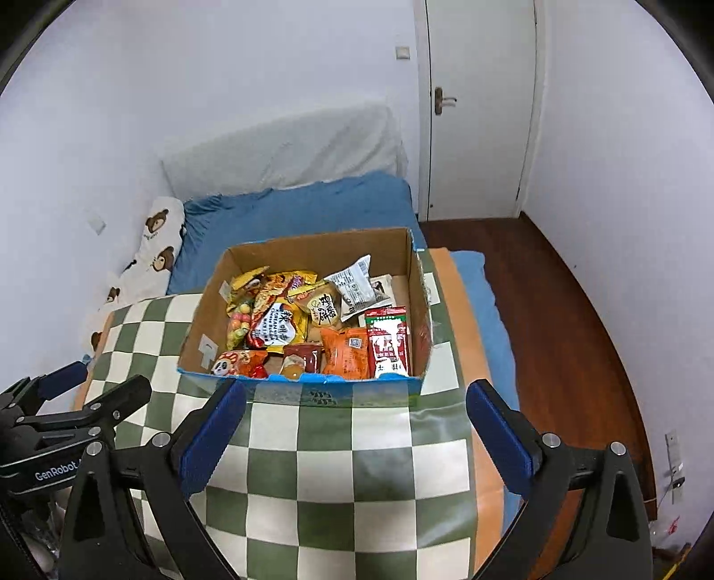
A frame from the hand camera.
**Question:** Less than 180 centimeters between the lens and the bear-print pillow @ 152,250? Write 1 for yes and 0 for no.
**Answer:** 1

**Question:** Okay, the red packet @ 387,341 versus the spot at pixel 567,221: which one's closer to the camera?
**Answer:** the red packet @ 387,341

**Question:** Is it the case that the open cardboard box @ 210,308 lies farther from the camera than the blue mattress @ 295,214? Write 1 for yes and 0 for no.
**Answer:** 0

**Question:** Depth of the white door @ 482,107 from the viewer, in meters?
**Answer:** 1.24 meters

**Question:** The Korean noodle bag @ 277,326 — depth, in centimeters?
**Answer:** 41 centimeters

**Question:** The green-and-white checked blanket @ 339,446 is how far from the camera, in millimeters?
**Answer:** 324 millimeters

